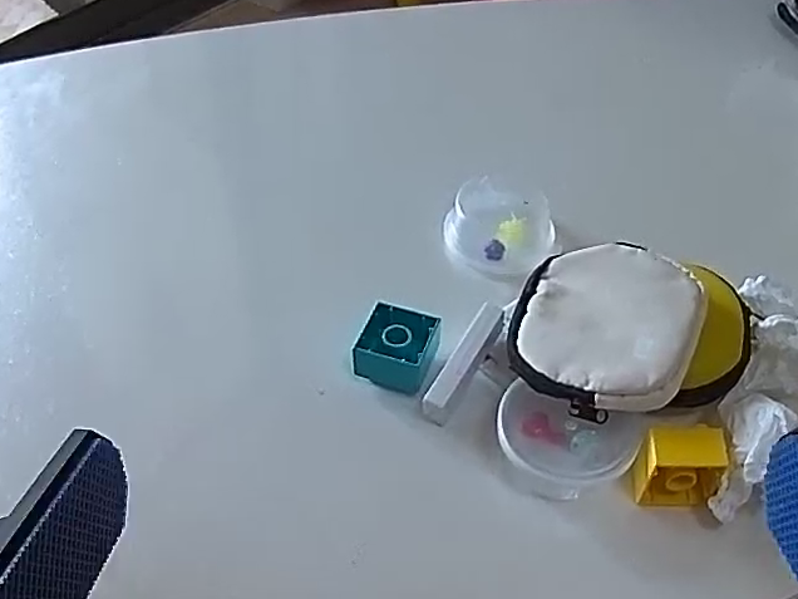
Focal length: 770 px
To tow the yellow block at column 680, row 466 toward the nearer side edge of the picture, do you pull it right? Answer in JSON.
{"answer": "yes"}

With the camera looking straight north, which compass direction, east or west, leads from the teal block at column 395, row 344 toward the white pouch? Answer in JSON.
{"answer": "east"}

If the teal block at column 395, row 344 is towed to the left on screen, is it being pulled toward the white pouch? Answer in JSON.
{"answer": "no"}

